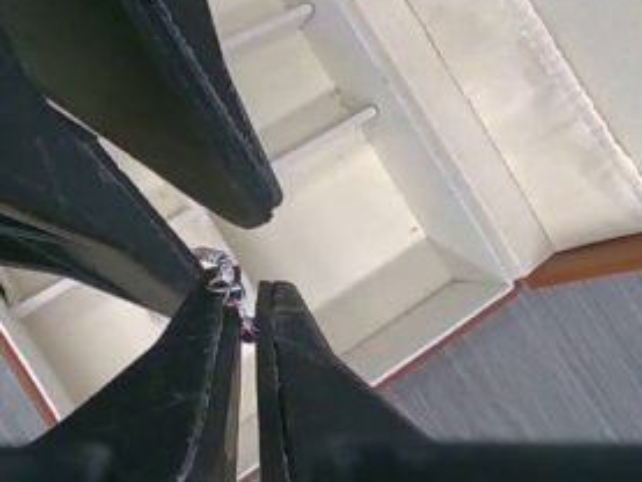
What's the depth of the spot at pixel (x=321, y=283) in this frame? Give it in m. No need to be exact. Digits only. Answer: 0.38
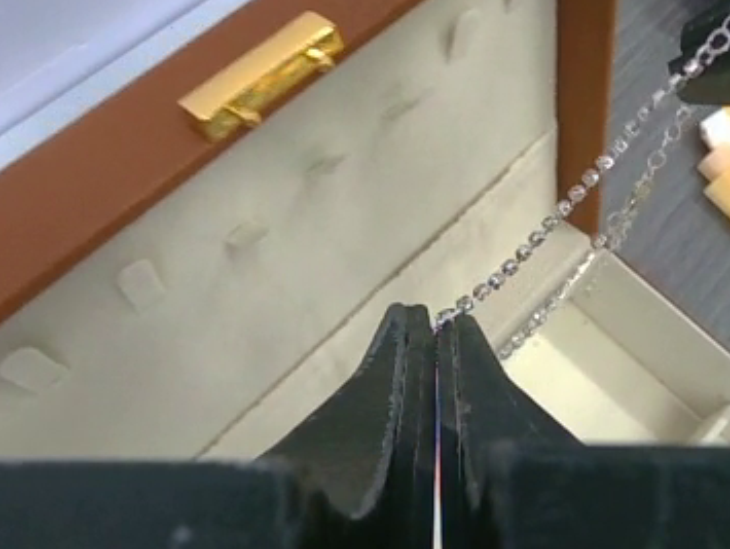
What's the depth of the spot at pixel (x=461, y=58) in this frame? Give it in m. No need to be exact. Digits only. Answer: 0.22
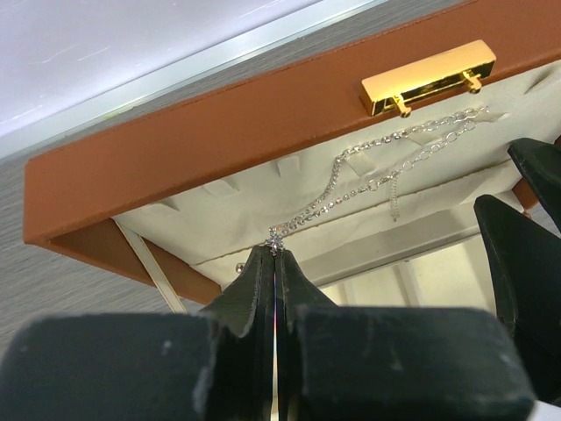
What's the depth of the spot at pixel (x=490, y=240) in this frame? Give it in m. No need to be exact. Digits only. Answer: 0.17
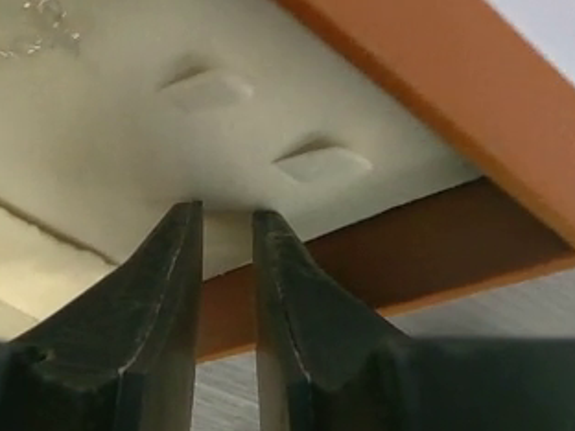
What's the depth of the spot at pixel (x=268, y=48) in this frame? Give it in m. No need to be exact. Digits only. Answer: 0.10
